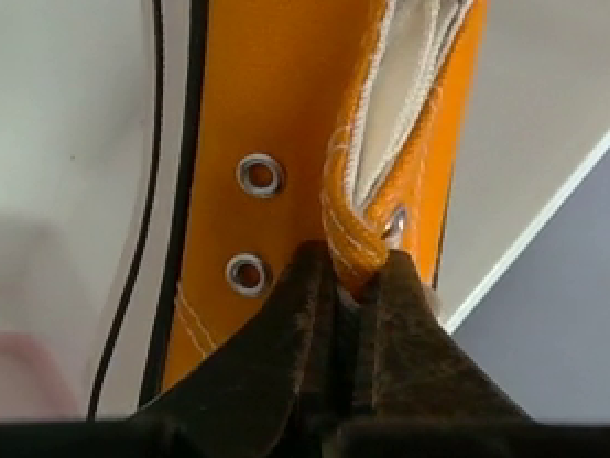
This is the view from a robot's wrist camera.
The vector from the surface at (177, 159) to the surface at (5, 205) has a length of 23.4 cm.
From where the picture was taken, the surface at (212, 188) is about 14.0 cm away.
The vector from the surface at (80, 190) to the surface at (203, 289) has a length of 23.0 cm.
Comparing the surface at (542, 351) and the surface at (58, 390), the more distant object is the surface at (542, 351).
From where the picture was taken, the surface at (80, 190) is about 36.3 cm away.
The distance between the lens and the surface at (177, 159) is 14.0 cm.
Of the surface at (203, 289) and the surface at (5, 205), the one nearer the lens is the surface at (203, 289).
